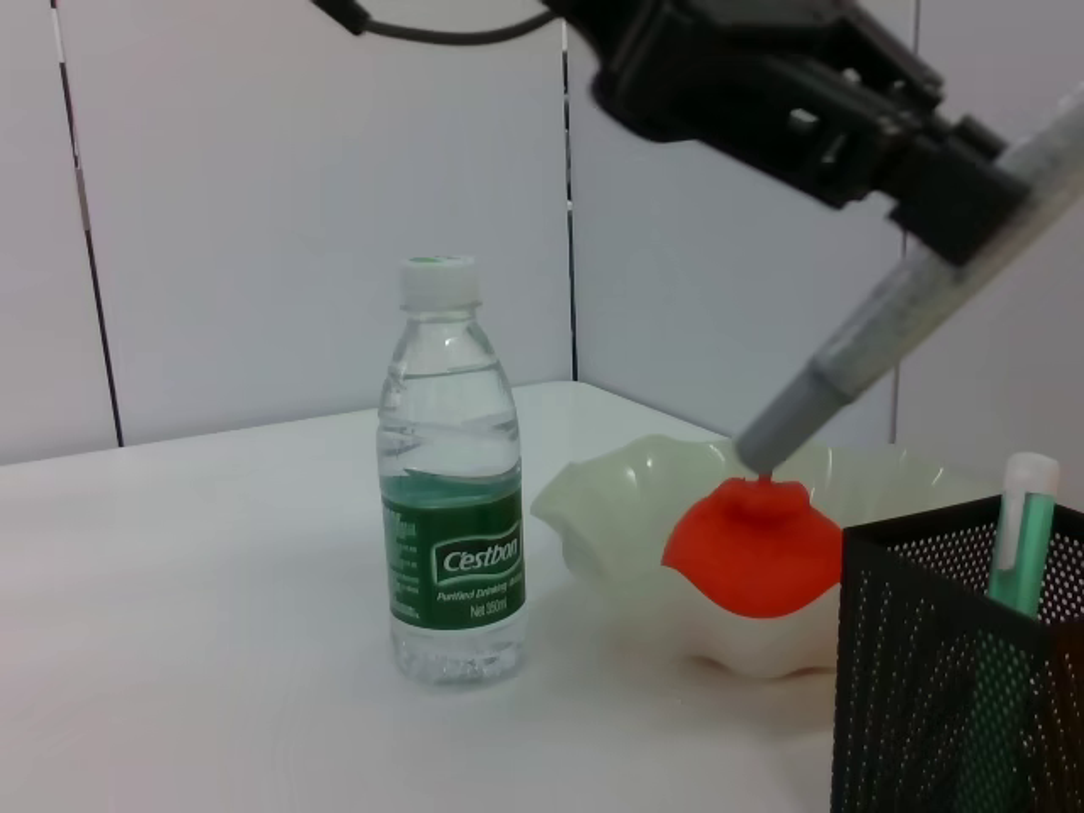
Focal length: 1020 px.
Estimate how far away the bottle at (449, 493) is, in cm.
42.2
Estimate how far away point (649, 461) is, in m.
0.563
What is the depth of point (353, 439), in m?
0.797
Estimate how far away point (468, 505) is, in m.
0.410
